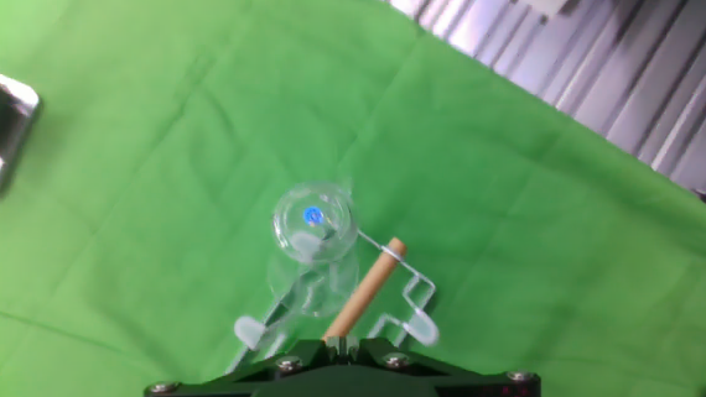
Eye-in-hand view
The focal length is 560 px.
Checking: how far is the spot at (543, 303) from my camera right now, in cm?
It's roughly 58.8 cm from the lens.
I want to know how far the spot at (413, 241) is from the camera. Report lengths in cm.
The spot at (413, 241) sits about 60.0 cm away.
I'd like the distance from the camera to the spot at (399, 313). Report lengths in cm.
The spot at (399, 313) sits about 59.5 cm away.
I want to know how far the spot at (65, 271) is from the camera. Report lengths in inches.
I'd estimate 24.0 in.
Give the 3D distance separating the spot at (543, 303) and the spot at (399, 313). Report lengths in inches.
I get 5.9 in.
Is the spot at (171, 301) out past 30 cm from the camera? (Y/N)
Y
